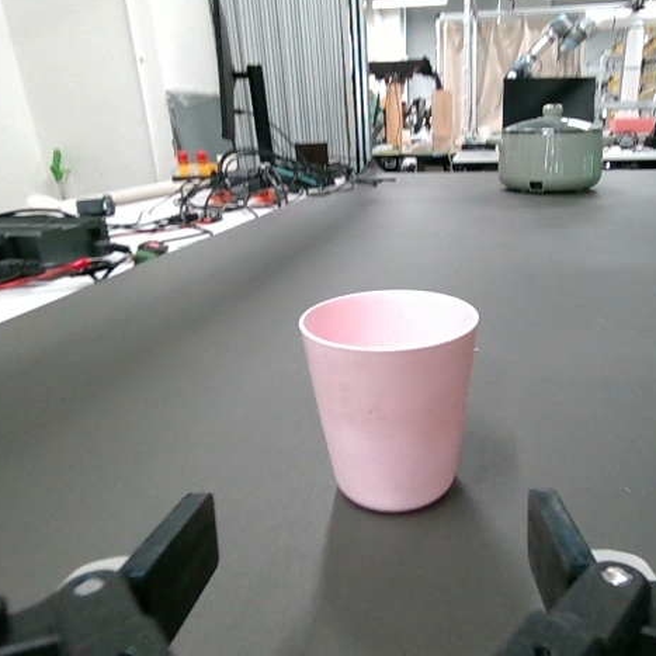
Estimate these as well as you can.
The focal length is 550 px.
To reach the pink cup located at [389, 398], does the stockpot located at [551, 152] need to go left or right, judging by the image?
left

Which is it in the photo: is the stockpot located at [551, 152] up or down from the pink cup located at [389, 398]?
up

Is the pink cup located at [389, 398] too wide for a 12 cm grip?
no

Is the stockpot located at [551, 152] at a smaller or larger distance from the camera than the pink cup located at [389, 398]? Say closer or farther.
farther

